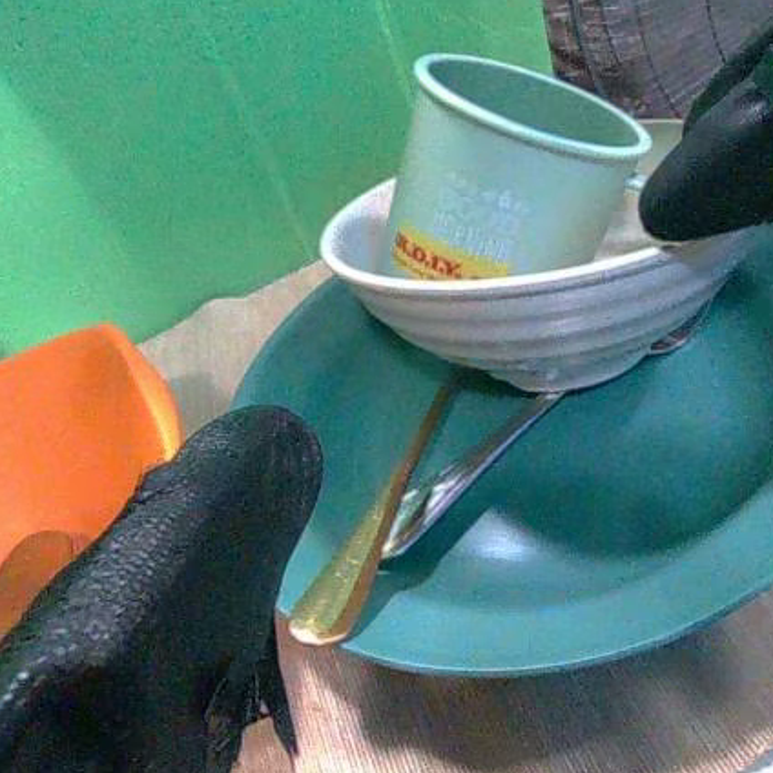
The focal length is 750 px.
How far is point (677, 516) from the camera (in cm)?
22.2
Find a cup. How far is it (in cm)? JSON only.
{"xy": [520, 159], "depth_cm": 21.4}
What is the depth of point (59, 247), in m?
0.35
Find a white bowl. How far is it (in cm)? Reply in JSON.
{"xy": [569, 327], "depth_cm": 20.3}
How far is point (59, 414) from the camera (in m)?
0.28
